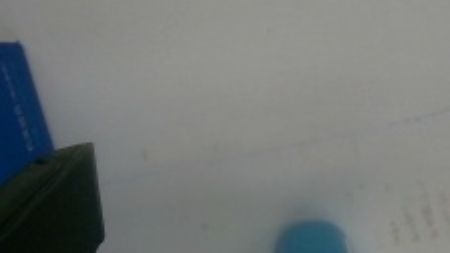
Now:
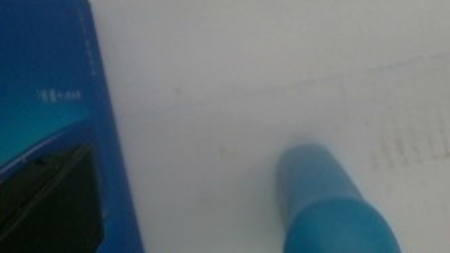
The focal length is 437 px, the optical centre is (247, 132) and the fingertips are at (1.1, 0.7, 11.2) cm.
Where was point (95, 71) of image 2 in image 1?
[32, 144]
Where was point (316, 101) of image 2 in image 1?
[322, 164]
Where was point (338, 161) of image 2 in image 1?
[350, 236]
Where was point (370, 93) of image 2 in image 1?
[391, 153]
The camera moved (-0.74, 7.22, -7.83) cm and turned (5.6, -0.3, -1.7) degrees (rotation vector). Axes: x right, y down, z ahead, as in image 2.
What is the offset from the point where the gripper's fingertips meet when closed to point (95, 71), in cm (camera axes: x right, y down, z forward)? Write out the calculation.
In image 1: (32, 144)
Lens distortion: small
Corrected for the turn = (32, 144) rotated by (-5.6, 0.3, 1.7) degrees = (32, 180)
Shift in y = 180 − 71 = 109 px
Pixels from centre = 180 − 132 = 48 px
Depth = (focal length × move down − pixels from centre × move ahead) / shift = (437 × 7.22 − 48 × (-7.83)) / 109 = (3155.14 − (-375.84)) / 109 = 3530.98 / 109 = 32.4 cm
Right of the camera = (x − centre x) × depth / focal length = (95 − 247) × 32.4 / 437 = -11.3 cm
Down from the camera = (y − centre y) × depth / focal length = (71 − 132) × 32.4 / 437 = -4.5 cm
Offset = (right, down, depth) − fingertips = (-11.3, -4.5, 32.4) − (1.1, 0.7, 11.2) = (-12.4, -5.2, 21.2) cm
Between the fingers? no
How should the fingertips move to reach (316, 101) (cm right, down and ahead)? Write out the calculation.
In image 1: (322, 164)
Lens distortion: small
Corrected for the turn = (322, 164) rotated by (-5.6, 0.3, 1.7) degrees = (324, 210)
Shift in y = 210 − 101 = 109 px
Pixels from centre = 210 − 132 = 78 px
Depth = (focal length × move down − pixels from centre × move ahead) / shift = (437 × 7.22 − 78 × (-7.83)) / 109 = (3155.14 − (-610.74)) / 109 = 3765.88 / 109 = 34.5 cm
Right of the camera = (x − centre x) × depth / focal length = (316 − 247) × 34.5 / 437 = 5.4 cm
Down from the camera = (y − centre y) × depth / focal length = (101 − 132) × 34.5 / 437 = -2.4 cm
Offset = (right, down, depth) − fingertips = (5.4, -2.4, 34.5) − (1.1, 0.7, 11.2) = (4.3, -3.1, 23.3) cm
Between the fingers? no
